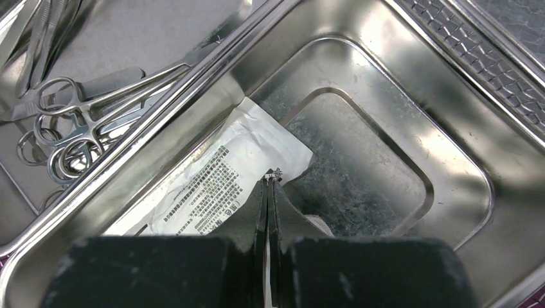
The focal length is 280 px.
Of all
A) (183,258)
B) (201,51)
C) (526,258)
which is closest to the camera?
(183,258)

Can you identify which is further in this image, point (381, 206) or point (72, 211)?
point (381, 206)

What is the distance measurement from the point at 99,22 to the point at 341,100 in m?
0.164

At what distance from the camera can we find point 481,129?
127 mm

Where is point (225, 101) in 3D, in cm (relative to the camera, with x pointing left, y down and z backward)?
(2.5, -2.9, -14.9)

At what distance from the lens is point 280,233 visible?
0.079 m

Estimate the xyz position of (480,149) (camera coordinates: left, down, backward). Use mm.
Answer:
(-104, -3, -137)

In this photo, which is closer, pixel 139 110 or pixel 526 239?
pixel 526 239

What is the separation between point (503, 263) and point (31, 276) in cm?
22.4

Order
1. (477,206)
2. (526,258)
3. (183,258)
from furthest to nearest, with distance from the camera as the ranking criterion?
(477,206)
(526,258)
(183,258)

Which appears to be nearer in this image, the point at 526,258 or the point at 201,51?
the point at 526,258

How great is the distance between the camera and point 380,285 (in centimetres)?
3.0

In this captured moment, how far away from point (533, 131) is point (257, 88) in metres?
0.128

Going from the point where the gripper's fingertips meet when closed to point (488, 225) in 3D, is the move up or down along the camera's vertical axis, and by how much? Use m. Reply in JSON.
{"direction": "down", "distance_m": 0.019}

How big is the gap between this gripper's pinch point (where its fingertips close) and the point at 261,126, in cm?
3.6

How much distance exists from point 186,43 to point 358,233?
0.504ft

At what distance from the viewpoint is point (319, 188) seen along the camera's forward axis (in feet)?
0.519

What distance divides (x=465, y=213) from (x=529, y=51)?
85 mm

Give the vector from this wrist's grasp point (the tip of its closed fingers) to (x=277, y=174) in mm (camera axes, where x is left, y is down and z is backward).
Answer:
(-5, -6, -8)

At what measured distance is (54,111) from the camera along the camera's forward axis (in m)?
0.174

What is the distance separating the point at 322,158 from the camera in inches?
6.27

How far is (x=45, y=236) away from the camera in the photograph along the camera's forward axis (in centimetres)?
13.2

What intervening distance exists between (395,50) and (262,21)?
0.067m

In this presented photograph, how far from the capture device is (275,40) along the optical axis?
13.4 cm

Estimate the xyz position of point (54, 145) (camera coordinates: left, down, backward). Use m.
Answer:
(0.138, -0.006, -0.175)

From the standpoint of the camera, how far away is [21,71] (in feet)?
0.596

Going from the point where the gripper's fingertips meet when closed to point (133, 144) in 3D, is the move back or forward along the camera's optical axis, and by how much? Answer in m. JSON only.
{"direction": "back", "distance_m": 0.022}
